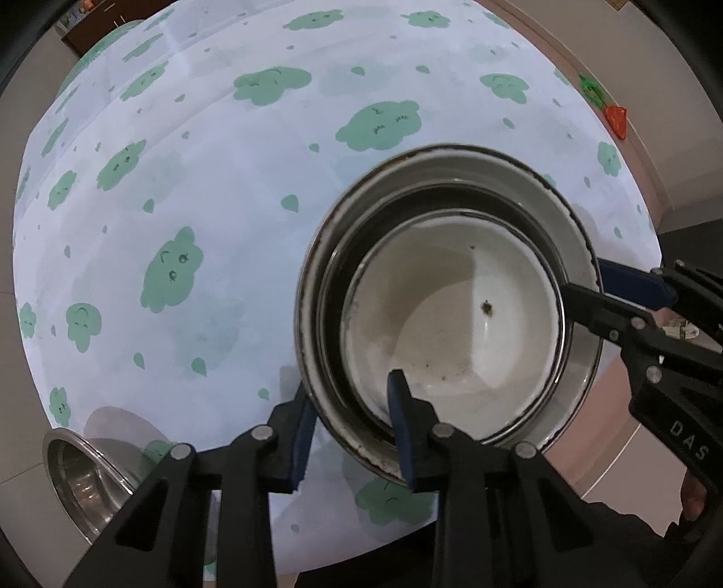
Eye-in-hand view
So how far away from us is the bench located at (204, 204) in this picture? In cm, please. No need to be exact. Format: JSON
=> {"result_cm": 16}
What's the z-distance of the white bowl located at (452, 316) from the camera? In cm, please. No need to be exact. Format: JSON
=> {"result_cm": 15}
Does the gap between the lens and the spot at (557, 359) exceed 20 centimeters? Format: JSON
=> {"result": false}
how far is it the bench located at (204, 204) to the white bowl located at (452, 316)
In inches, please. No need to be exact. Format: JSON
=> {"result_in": 7}
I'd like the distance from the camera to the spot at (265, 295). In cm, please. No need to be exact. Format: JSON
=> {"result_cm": 17}
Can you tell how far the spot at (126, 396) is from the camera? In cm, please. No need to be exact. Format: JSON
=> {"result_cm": 16}
